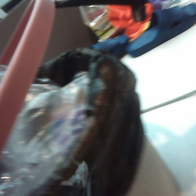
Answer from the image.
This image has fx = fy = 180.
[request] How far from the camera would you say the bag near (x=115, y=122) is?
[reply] 146 millimeters.
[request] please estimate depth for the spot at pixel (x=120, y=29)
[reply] 782 millimeters.
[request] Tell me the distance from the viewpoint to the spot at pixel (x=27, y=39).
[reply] 109 millimeters.
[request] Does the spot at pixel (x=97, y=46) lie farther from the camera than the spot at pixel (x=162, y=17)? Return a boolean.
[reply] True
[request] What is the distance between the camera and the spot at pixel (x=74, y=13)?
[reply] 823 millimeters.
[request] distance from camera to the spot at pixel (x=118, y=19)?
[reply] 760 millimeters.
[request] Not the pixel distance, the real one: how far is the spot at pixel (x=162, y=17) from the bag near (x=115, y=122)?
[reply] 581 millimeters.
